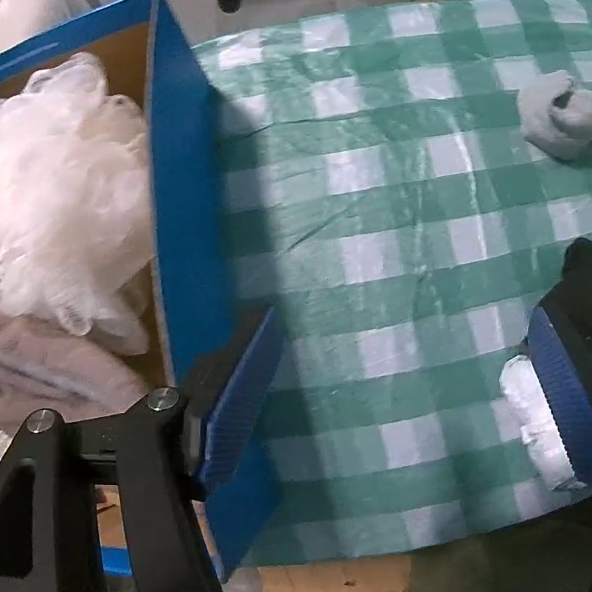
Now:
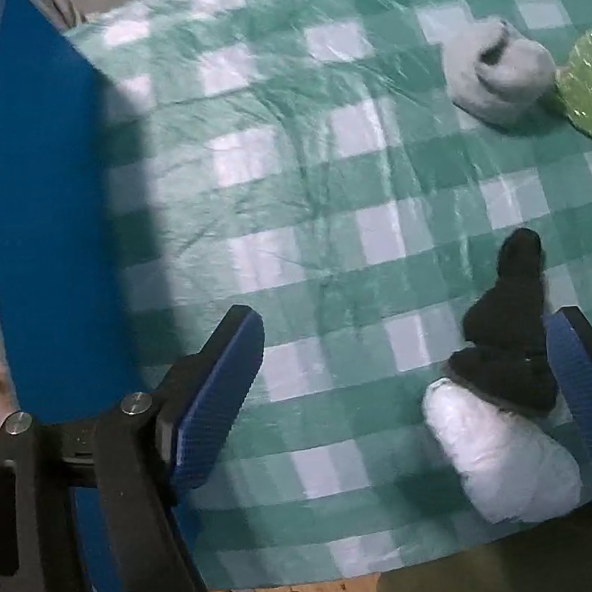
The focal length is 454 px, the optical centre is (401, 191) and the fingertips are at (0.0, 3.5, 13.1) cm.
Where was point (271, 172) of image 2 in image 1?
[377, 185]
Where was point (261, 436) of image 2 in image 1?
[352, 410]
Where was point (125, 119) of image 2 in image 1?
[241, 132]
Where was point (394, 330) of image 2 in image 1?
[475, 319]
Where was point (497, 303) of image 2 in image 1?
[559, 299]
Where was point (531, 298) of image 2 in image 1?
[587, 297]
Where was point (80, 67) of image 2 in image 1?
[201, 80]
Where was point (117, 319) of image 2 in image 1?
[228, 304]
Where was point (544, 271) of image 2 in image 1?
out of view
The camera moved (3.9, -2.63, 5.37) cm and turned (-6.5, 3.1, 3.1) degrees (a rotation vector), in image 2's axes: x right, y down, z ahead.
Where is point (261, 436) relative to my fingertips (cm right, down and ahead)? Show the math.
Match in image 1: (352, 410)
Lens distortion: too large to triangulate
Estimated depth ≈ 20.9 cm
Right of the camera ≈ -7.5 cm
Down from the camera ≈ 13.2 cm
From the fingertips = (right, down, depth) − fingertips = (-7.5, 13.2, 20.9) − (0.0, 3.5, 13.1) = (-7.5, 9.7, 7.8) cm
If I closed now, would that point be between the fingertips? no
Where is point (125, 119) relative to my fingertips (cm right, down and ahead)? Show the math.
Match in image 1: (241, 132)
Lens distortion: too large to triangulate
Estimated depth ≈ 24.5 cm
Right of the camera ≈ -17.4 cm
Down from the camera ≈ -4.5 cm
From the fingertips = (right, down, depth) − fingertips = (-17.4, -4.5, 24.5) − (0.0, 3.5, 13.1) = (-17.4, -8.0, 11.4) cm
If I closed now, would that point be between the fingertips? no
